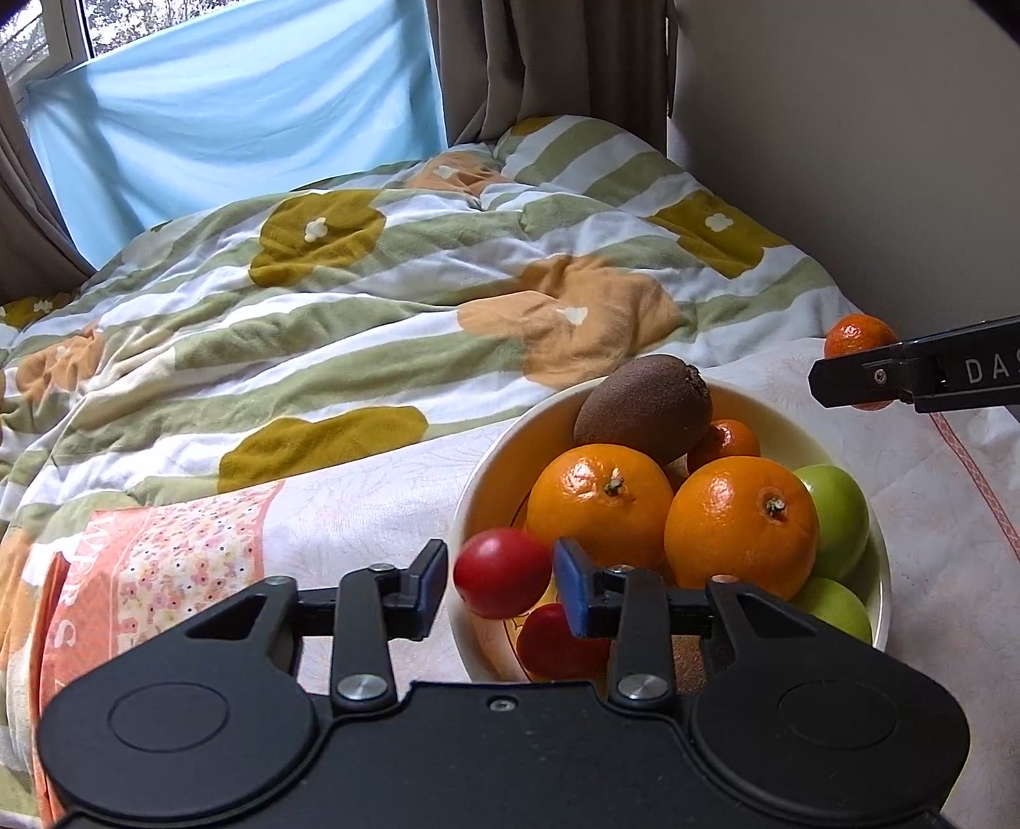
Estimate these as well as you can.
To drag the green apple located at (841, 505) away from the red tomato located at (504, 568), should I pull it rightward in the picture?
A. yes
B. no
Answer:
A
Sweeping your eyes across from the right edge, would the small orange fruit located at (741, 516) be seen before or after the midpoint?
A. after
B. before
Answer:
B
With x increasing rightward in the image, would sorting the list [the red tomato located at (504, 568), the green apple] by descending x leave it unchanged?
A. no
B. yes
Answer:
A
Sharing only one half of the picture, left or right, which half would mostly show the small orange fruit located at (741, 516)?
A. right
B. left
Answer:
A
